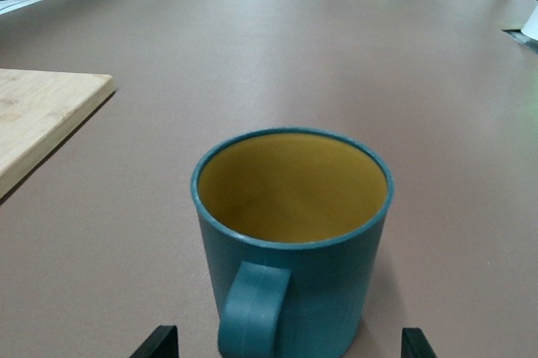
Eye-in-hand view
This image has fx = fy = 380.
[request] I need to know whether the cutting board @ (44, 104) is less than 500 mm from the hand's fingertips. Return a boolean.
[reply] true
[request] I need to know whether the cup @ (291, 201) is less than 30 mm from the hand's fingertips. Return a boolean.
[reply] false
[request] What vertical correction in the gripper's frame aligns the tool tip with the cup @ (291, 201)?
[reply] up by 54 mm
